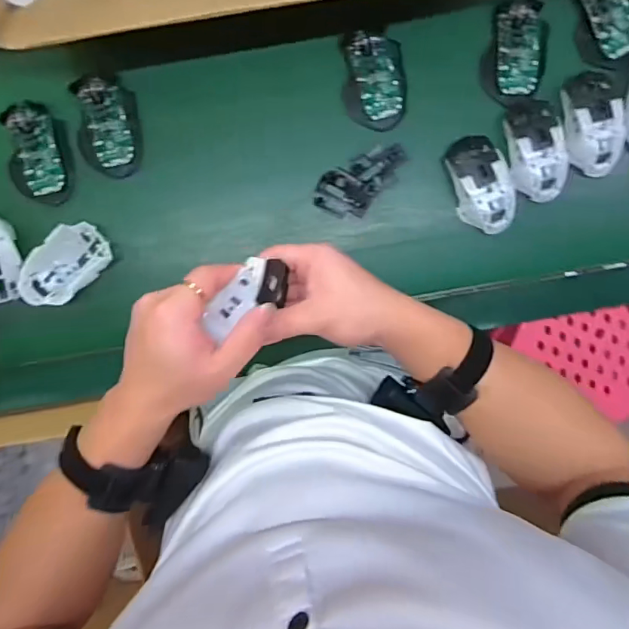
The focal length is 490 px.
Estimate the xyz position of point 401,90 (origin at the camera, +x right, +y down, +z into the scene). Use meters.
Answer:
(0.102, -0.263, 0.574)

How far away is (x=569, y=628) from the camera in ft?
0.69

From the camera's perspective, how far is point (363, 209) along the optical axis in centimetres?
59.2

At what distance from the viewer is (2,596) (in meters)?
0.33

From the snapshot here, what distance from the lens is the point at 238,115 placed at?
2.350ft

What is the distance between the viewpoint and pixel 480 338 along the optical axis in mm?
395

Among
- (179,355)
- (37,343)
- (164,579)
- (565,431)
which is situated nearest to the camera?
(164,579)

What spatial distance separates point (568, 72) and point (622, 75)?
2.27 inches

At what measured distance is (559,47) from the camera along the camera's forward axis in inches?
22.99

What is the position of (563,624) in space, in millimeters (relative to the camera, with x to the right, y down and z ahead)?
(108, 134, 212)

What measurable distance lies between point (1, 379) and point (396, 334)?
569 mm

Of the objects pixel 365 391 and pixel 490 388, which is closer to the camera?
pixel 490 388

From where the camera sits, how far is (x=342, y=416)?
0.39 meters

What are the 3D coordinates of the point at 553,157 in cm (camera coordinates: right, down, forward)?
(27.5, -18.0, 56.2)

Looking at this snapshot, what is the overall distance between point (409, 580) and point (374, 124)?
19.43 inches

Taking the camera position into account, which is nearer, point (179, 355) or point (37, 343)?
point (179, 355)

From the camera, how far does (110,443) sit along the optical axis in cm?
35.5

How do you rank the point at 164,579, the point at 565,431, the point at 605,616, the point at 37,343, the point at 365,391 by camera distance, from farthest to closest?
the point at 37,343 → the point at 365,391 → the point at 565,431 → the point at 164,579 → the point at 605,616

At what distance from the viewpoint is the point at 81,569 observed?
14.17 inches

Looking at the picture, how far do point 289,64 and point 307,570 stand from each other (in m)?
0.66

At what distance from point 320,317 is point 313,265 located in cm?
4.3

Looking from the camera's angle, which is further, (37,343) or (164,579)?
(37,343)

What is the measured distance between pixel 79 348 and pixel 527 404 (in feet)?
2.04
